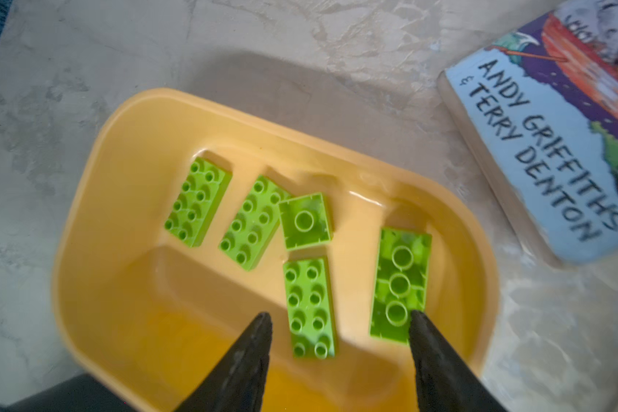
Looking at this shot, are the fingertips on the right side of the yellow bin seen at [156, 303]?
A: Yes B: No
A
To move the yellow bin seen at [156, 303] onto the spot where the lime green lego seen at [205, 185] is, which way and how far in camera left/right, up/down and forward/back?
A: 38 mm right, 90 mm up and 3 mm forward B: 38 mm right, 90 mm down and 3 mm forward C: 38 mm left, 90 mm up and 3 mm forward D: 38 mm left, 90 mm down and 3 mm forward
A
